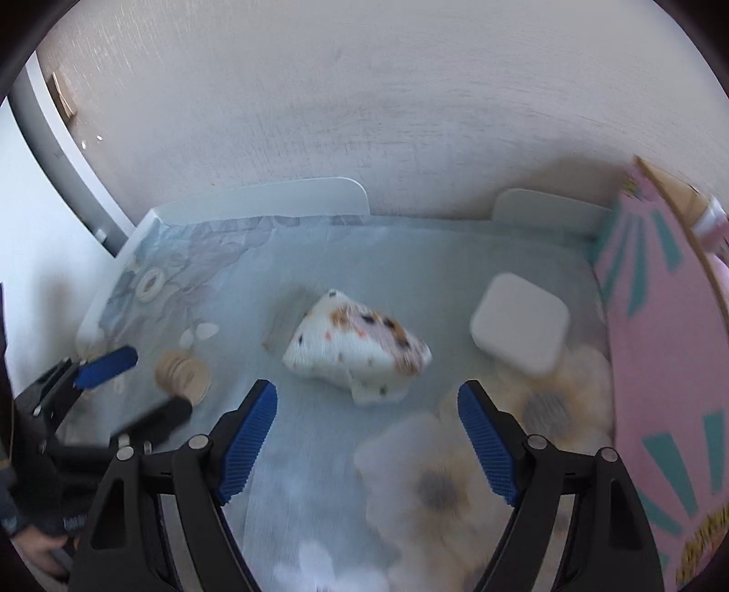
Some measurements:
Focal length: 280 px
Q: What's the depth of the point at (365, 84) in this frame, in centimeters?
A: 13.1
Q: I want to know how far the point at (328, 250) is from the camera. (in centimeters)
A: 21.3
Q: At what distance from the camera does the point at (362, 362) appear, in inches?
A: 5.3
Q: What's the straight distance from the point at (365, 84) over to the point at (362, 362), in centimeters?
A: 16.4
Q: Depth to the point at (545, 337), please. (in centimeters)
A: 14.3
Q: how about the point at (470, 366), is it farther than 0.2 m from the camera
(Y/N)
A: N
